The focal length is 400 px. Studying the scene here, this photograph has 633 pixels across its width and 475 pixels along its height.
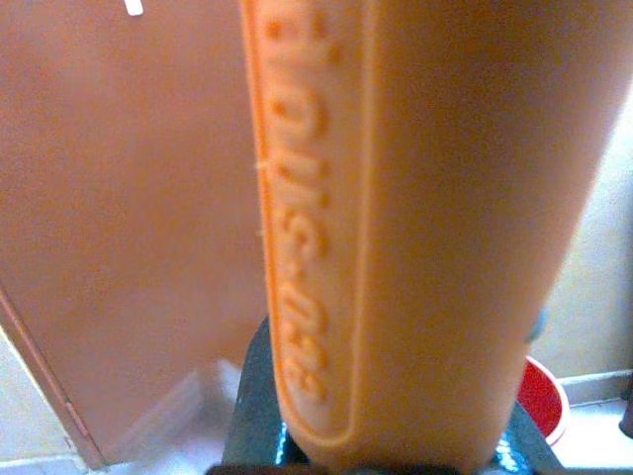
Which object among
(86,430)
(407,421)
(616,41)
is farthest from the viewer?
(86,430)

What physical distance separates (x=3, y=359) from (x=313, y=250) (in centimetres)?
105.0

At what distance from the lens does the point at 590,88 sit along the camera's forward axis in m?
0.043

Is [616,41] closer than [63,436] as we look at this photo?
Yes

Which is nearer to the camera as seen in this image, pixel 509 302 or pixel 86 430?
pixel 509 302

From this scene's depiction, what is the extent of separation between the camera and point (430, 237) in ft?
0.164

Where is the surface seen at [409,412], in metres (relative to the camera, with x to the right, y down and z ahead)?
(0.014, 0.026, 0.061)

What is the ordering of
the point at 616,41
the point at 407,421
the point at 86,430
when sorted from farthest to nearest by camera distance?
the point at 86,430 → the point at 407,421 → the point at 616,41

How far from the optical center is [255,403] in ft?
0.241

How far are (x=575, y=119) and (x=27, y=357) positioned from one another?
1020 millimetres

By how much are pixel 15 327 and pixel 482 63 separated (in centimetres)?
97.0

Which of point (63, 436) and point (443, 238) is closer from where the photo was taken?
point (443, 238)

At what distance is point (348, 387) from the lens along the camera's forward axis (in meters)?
0.062

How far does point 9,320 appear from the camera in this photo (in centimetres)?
76.4

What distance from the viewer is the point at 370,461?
0.066m

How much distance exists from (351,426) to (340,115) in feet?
0.156

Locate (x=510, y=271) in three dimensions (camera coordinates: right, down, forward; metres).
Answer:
(0.024, 0.004, 0.051)

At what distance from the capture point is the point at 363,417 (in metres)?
0.063

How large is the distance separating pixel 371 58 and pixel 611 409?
1238mm

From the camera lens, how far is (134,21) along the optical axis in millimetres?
571

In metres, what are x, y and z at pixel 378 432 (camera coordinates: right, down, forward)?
(0.009, 0.031, 0.064)

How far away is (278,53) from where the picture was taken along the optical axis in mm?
50

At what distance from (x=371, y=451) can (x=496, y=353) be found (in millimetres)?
26
